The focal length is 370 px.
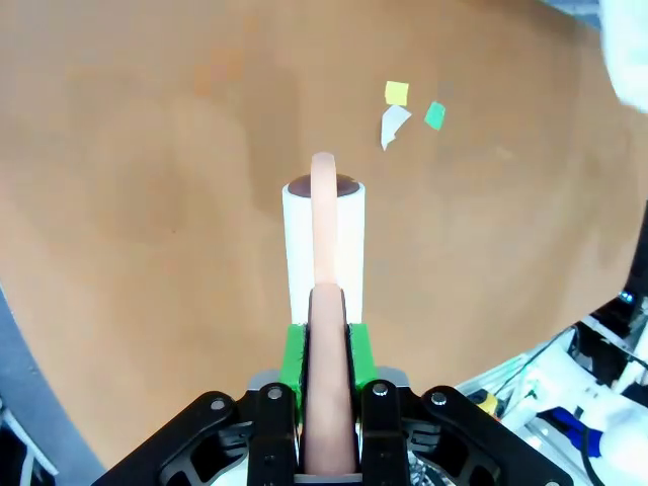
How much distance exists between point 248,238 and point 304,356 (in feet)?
0.71

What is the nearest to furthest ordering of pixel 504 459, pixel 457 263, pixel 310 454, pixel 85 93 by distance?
pixel 504 459 < pixel 310 454 < pixel 85 93 < pixel 457 263

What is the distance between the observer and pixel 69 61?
0.21 m

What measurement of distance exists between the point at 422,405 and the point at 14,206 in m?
0.34

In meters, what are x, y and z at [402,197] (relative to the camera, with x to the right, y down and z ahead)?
(0.084, -0.053, 0.378)

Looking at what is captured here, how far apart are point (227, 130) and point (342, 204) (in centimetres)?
17.4

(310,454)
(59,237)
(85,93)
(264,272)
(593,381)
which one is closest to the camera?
(310,454)

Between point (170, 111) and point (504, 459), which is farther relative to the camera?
point (170, 111)

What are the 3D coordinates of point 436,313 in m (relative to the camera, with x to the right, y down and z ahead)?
(0.150, 0.085, 0.464)

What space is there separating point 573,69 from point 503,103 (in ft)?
0.59

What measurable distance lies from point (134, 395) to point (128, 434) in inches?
2.79

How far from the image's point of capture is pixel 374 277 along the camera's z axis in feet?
1.32

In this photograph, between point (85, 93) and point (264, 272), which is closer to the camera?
point (85, 93)

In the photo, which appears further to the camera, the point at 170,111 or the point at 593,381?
the point at 593,381

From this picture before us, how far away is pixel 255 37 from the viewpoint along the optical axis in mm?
267

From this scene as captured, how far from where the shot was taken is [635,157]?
1.837ft

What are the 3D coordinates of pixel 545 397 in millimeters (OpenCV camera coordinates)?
(584, 390, 786)

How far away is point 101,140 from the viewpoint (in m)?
0.25

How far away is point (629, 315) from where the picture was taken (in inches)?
60.01

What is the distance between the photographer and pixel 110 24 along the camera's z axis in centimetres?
21.7

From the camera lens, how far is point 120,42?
227 millimetres

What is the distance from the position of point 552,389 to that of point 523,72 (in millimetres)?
771

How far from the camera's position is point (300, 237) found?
6.62 inches
